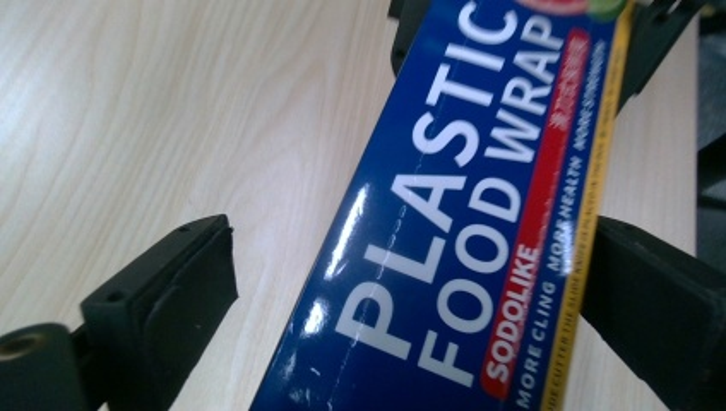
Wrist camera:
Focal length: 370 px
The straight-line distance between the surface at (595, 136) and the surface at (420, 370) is 6.3 cm.
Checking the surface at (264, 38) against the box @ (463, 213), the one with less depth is the box @ (463, 213).
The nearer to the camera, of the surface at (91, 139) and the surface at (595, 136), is the surface at (595, 136).
